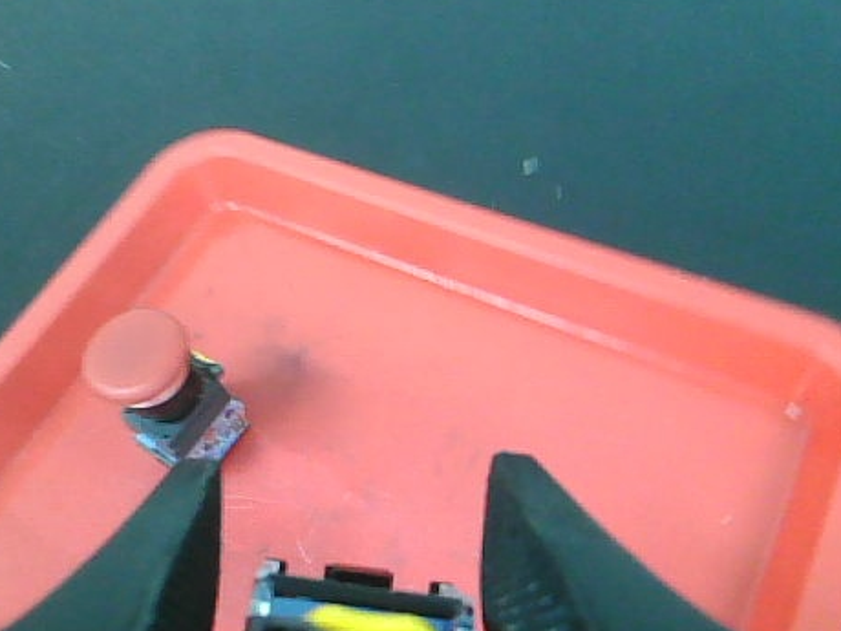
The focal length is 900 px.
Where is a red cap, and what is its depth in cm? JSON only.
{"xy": [138, 363], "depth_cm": 31.6}
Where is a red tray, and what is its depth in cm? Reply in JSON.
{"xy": [404, 331], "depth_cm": 39.5}
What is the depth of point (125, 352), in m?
0.319
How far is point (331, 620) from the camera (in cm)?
10.1
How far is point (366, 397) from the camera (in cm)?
38.0
